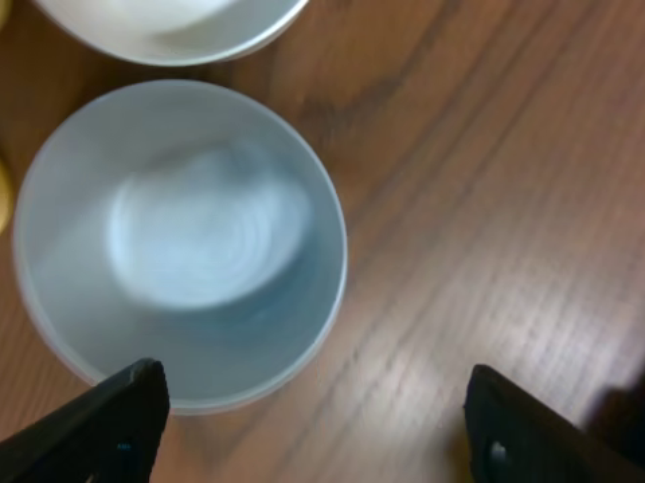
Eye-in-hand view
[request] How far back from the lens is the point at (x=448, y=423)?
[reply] 0.209 m
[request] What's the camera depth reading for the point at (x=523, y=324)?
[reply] 0.201 m
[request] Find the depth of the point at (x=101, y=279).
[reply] 0.192 m
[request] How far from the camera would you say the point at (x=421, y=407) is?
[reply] 0.208 m
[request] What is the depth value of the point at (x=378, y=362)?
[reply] 0.205 m
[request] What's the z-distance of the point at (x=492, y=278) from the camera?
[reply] 0.198 m
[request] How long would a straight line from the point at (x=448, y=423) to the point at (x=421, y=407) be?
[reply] 0.015 m
